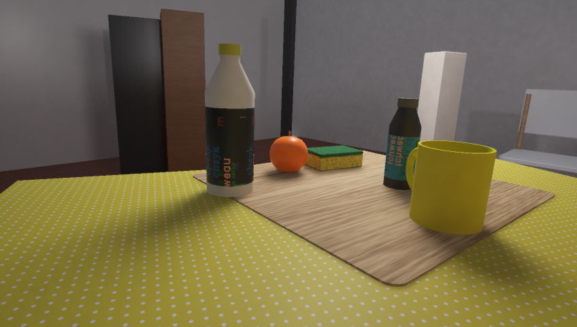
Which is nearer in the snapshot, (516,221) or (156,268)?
(156,268)

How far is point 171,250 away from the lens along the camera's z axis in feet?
1.051

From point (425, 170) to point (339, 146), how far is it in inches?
12.46

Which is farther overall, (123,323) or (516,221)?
(516,221)

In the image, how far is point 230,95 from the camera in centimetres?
43.3

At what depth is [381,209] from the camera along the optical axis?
1.442 feet

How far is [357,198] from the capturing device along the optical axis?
0.478 metres

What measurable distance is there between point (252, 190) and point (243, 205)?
5.1cm

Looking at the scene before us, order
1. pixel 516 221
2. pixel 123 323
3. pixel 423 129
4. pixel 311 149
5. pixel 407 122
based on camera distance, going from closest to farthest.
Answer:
pixel 123 323, pixel 516 221, pixel 407 122, pixel 311 149, pixel 423 129

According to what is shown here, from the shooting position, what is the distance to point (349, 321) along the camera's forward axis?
0.233 metres

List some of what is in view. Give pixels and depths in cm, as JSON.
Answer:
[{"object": "mug", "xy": [450, 185], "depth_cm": 36.4}, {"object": "bottle", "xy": [401, 143], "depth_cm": 51.1}, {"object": "sponge", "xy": [334, 158], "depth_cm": 62.5}]

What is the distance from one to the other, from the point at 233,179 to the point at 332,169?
9.08 inches

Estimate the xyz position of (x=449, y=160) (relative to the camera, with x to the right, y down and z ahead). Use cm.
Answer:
(17.0, -0.3, 36.0)

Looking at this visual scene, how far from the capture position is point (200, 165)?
2878mm

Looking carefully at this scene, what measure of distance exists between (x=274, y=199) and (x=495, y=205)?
1.001 ft

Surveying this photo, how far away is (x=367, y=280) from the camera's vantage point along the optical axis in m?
0.283

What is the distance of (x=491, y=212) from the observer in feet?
1.450

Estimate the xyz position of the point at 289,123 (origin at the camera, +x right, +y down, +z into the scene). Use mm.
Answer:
(9, -343, 2941)
